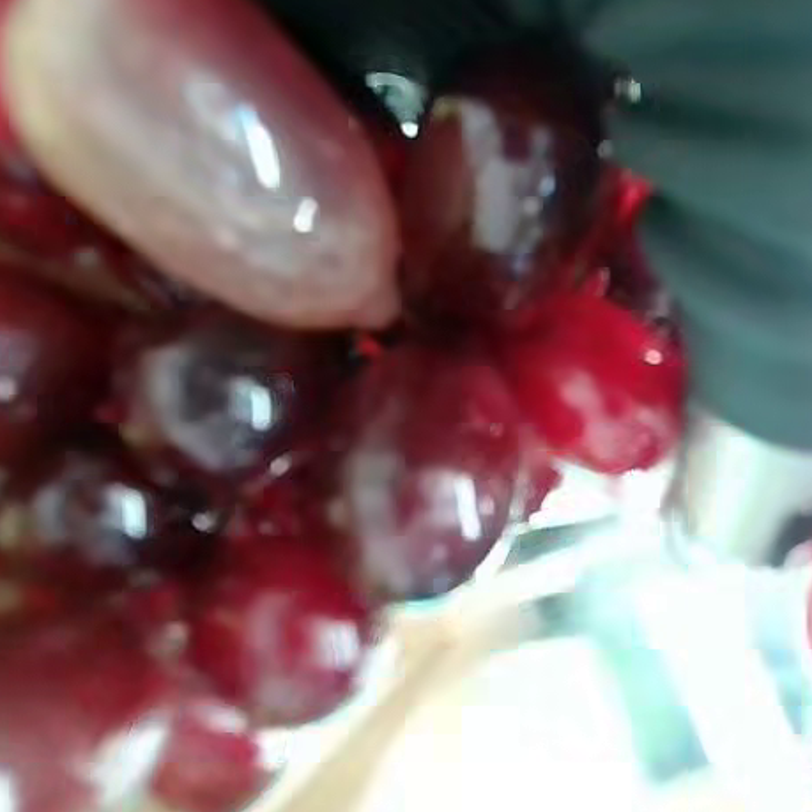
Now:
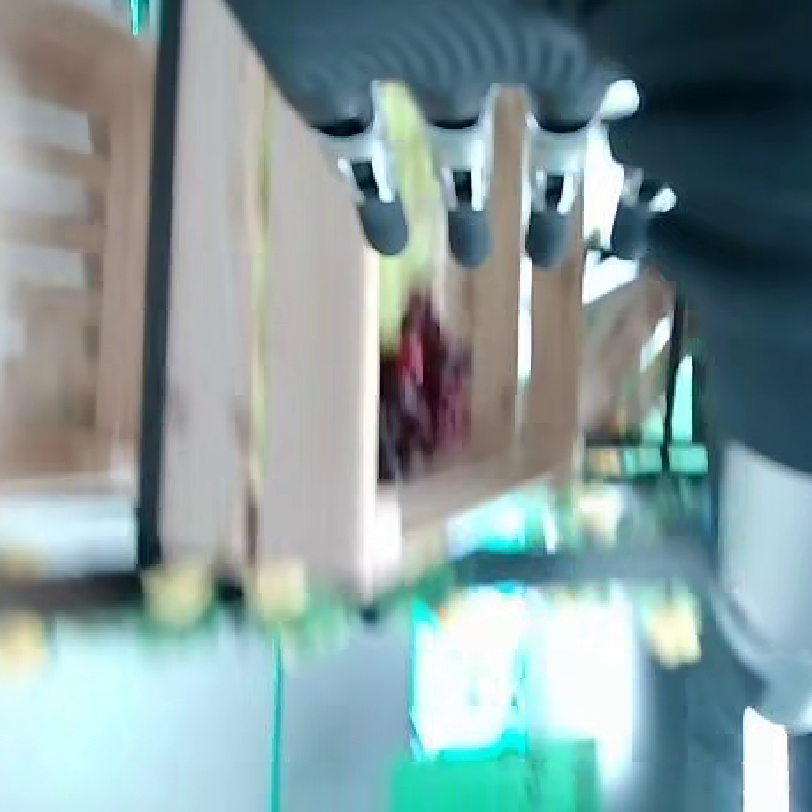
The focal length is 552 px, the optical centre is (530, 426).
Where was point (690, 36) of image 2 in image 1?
moved
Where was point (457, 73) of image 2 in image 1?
moved
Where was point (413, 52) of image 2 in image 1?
moved
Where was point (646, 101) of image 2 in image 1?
on the gripper
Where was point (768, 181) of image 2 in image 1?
on the gripper
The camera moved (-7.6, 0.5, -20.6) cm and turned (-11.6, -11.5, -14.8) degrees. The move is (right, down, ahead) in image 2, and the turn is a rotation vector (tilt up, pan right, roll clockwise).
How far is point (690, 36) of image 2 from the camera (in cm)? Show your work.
Same point in image 1: it moved, so can't triangulate
Depth by eye ≈ 6.2 cm
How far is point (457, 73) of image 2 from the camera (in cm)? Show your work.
Same point in image 1: it moved, so can't triangulate
Depth by eye ≈ 8.7 cm
